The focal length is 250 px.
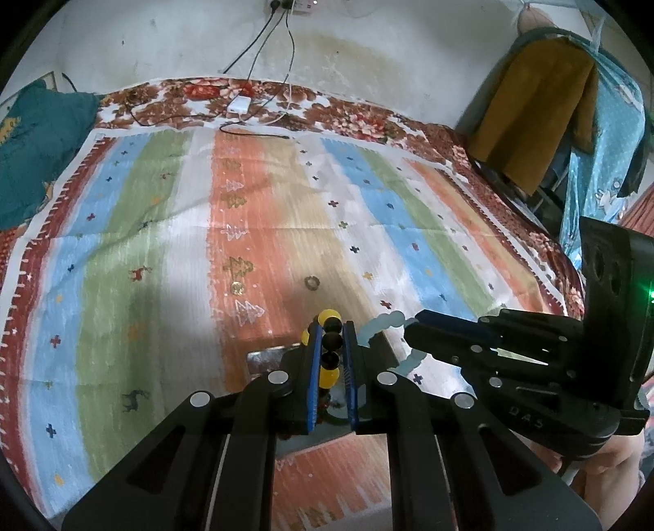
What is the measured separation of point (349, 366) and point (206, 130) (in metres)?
0.679

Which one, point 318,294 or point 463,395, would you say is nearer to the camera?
point 463,395

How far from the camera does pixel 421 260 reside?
1.510 feet

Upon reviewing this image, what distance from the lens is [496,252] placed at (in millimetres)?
628

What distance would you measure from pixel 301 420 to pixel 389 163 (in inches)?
32.02

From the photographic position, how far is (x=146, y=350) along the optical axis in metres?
0.203

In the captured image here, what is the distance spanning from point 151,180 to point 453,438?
53.4 centimetres

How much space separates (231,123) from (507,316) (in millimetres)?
763

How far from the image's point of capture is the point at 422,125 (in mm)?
1047

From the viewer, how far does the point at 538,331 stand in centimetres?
12.0

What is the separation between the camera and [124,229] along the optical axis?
0.920 ft

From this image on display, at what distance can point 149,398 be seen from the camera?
17.1 centimetres

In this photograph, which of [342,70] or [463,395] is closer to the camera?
[463,395]

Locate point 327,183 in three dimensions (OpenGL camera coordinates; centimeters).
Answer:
(-0.9, 19.0, -53.0)

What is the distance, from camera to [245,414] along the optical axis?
0.060m

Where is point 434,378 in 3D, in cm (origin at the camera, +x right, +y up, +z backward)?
(13.9, -14.6, -29.6)

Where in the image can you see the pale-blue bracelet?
(384, 323)

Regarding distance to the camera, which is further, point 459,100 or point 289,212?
point 459,100
